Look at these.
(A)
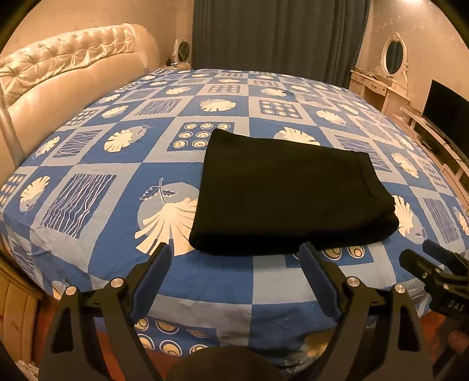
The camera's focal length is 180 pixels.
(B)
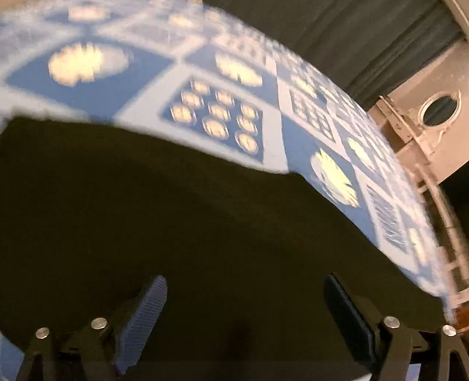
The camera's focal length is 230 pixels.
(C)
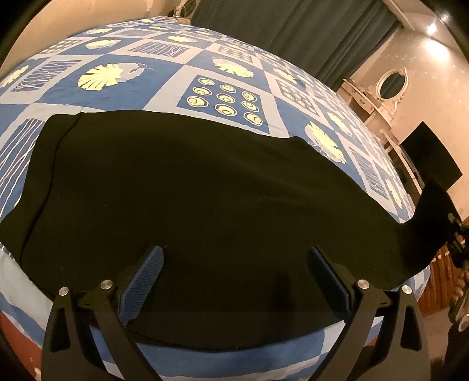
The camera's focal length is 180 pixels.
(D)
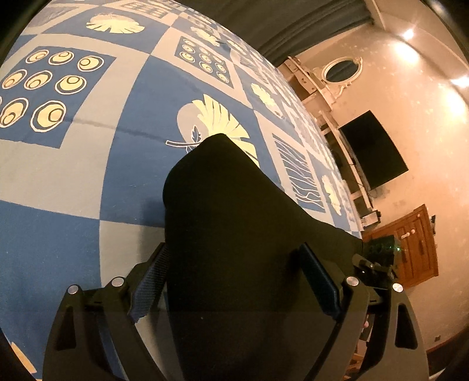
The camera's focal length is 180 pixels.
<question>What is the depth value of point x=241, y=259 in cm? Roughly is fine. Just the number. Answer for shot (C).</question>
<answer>11</answer>
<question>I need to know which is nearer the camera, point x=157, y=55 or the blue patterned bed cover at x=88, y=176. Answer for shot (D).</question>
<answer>blue patterned bed cover at x=88, y=176</answer>
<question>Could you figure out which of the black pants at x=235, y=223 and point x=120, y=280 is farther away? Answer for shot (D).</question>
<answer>black pants at x=235, y=223</answer>
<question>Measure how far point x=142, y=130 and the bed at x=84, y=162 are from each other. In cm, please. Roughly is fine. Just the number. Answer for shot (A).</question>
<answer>19</answer>
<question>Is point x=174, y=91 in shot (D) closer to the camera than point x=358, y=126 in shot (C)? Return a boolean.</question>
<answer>True</answer>
